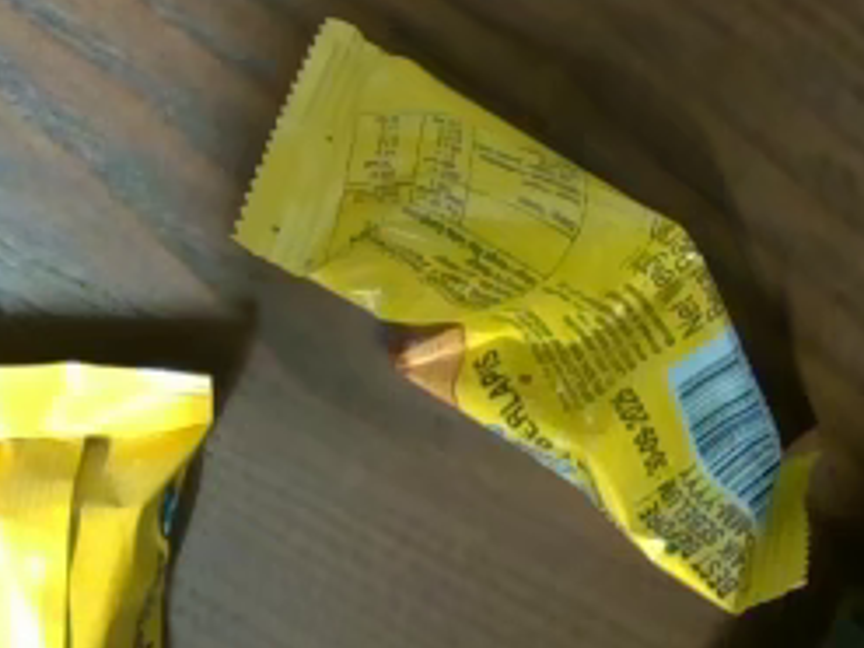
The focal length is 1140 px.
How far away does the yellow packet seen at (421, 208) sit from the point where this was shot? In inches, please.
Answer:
approx. 6.4 inches
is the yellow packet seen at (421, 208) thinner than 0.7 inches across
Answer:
no
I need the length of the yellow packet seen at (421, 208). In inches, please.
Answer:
approx. 4.0 inches
